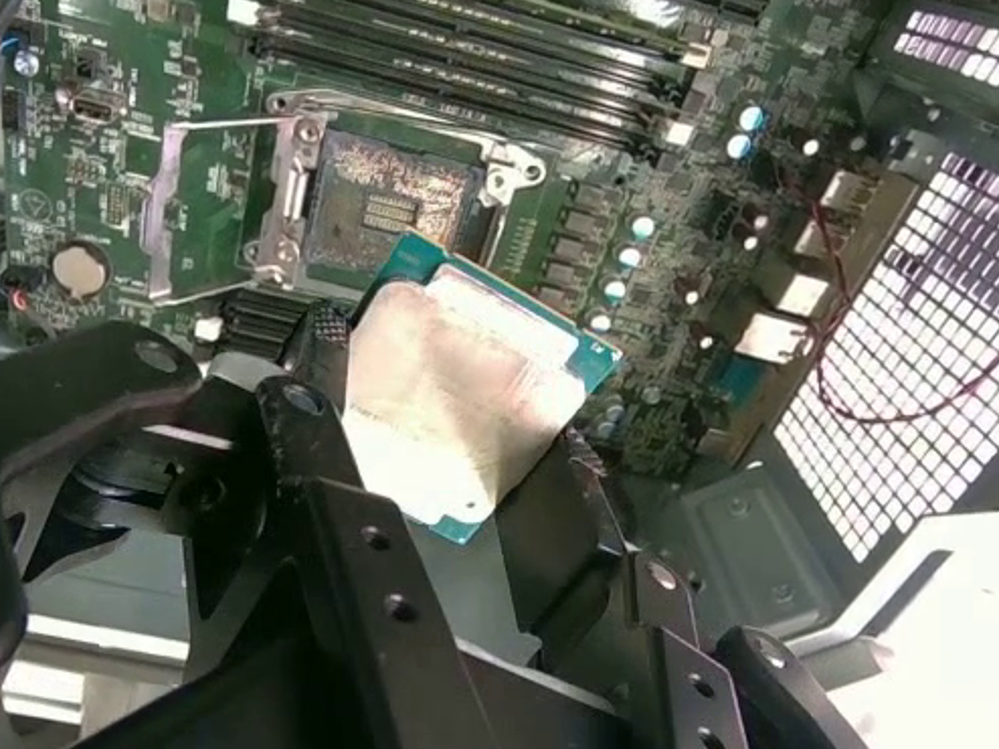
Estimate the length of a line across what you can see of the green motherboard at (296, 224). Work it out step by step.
Physical size ≈ 29.6 cm
Opposite edges: (9, 224), (789, 224)
Size in the image = 789 − 9 = 780 px
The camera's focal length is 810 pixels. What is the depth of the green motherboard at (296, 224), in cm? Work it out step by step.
Depth = focal length × physical size / size in the image = 810 × 29.6 / 780 = 30.7 cm
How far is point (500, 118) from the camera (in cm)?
28.0
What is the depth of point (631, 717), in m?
0.09
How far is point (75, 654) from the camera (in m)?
0.23
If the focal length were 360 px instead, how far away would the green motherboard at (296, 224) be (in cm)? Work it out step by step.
Depth = focal length × physical size / size in the image = 360 × 29.6 / 780 = 13.7 cm
